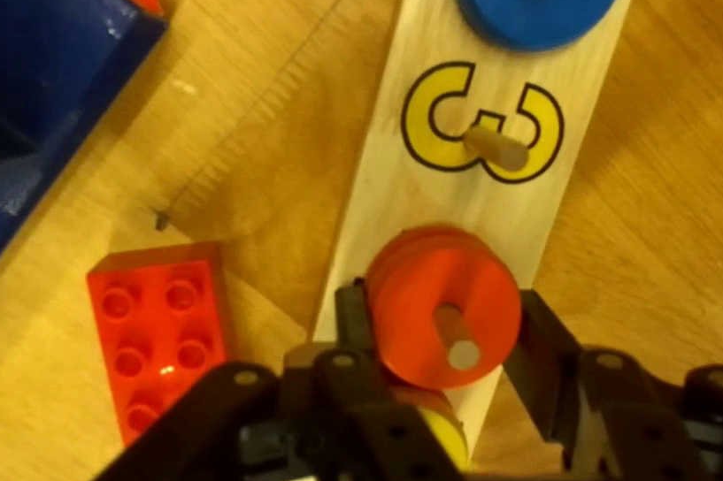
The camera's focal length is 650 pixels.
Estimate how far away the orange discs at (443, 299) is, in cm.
16.2
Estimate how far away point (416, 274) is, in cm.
15.5
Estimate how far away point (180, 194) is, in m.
0.177
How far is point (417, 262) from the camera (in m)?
0.154
